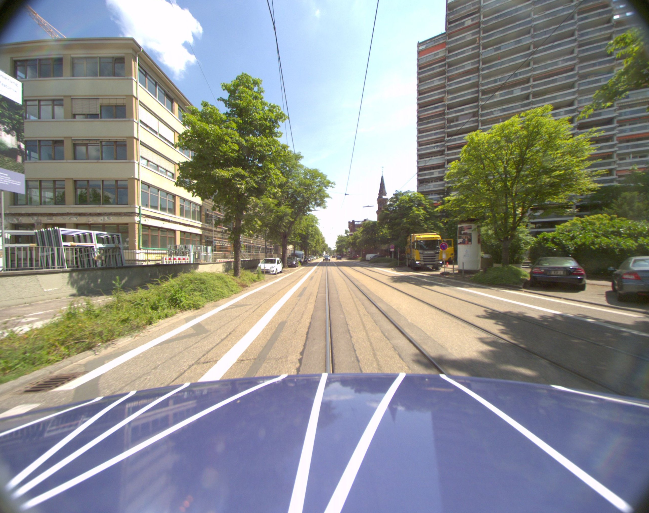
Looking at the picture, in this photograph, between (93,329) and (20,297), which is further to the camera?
(20,297)

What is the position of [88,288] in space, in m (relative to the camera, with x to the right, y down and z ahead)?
(-8.80, 1.19, 8.57)

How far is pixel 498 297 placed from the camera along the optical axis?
9079 mm

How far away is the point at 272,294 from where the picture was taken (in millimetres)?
10025

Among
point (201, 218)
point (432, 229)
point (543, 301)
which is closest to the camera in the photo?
point (543, 301)

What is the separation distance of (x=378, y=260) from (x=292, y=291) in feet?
116

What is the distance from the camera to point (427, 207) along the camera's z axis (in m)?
30.4

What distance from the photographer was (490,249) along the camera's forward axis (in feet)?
70.4

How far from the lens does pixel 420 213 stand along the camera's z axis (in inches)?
1149

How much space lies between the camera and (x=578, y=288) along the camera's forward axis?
944 cm

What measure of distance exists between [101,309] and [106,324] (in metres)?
1.64

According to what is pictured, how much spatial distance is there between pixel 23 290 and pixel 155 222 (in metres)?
20.0

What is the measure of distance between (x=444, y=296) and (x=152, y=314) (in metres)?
9.94

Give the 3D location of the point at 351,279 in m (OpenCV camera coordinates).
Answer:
(1.95, 1.61, 16.39)

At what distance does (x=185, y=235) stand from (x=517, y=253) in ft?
119

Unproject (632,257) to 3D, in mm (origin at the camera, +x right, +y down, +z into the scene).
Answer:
(15952, 46, 11808)

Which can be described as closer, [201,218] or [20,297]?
[20,297]

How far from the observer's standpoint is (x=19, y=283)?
666cm

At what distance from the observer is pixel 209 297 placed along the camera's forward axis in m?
8.11

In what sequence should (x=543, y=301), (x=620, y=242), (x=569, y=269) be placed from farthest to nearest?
(x=620, y=242), (x=569, y=269), (x=543, y=301)

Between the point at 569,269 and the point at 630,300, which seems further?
the point at 569,269

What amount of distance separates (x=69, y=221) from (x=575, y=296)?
36636 millimetres

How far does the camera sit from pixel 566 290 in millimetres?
10546
